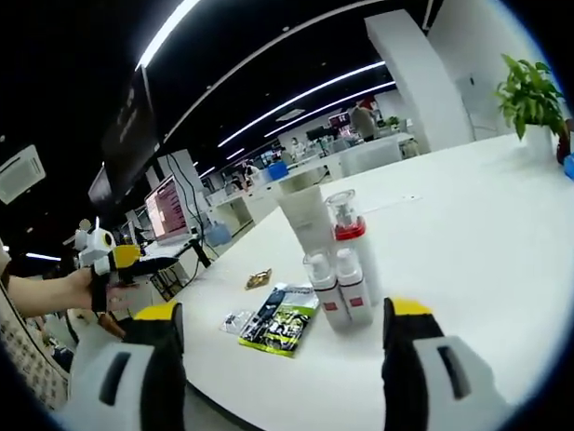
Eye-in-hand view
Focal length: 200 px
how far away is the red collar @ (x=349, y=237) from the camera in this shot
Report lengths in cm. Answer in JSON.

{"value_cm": 22.1}

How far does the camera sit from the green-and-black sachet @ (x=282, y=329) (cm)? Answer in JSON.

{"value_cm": 27.1}

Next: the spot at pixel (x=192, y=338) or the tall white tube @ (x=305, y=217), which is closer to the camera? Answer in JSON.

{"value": "tall white tube @ (x=305, y=217)"}

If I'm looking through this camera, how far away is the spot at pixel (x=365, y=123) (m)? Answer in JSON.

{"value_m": 3.423}

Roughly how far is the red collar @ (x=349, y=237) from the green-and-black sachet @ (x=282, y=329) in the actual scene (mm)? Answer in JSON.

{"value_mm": 180}

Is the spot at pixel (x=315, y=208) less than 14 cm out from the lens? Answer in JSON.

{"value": false}

